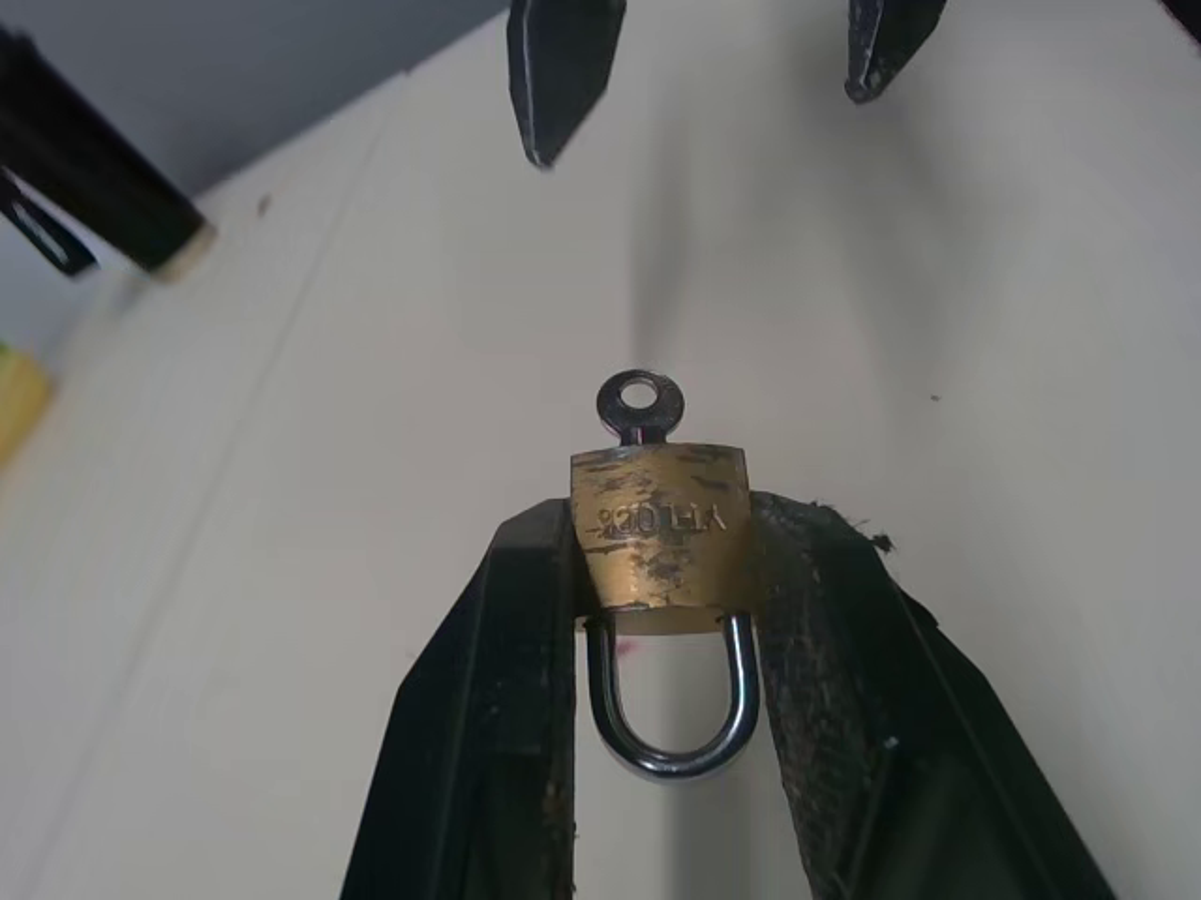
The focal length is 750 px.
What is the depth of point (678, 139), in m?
0.30
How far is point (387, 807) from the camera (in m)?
0.06
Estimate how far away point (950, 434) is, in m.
0.17
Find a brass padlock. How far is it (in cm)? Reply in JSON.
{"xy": [661, 510], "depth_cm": 8.7}
